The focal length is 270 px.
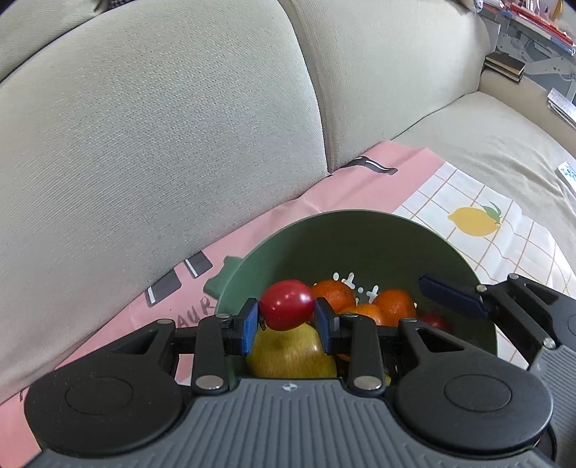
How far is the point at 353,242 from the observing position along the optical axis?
219mm

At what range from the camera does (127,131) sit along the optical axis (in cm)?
20.2

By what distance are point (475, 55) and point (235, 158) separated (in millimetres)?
854

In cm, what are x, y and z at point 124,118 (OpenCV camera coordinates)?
(-15.4, -11.2, 19.5)

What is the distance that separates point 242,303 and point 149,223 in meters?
0.14

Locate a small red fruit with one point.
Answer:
[436,320]

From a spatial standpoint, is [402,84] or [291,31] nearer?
[291,31]

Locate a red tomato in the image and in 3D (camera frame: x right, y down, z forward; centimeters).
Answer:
[286, 304], at (-0.2, 3.4, 13.9)

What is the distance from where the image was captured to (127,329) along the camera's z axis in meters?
0.23

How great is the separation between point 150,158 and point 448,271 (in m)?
0.28

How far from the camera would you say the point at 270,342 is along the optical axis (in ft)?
0.56

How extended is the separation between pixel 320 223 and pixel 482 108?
0.64m

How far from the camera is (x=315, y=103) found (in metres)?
0.32

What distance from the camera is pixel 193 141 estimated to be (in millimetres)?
245

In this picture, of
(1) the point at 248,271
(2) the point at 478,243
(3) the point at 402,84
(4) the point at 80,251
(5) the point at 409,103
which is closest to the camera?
(1) the point at 248,271

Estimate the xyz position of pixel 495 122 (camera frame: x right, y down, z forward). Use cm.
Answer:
(47.3, -27.1, 44.2)

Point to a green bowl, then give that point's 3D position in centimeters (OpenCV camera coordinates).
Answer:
(360,234), at (5.6, -0.5, 21.4)

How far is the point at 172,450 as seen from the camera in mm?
37

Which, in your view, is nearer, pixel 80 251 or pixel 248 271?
pixel 248 271

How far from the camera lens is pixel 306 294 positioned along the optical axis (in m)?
0.14

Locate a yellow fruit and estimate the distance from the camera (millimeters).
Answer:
[288, 353], 165 millimeters
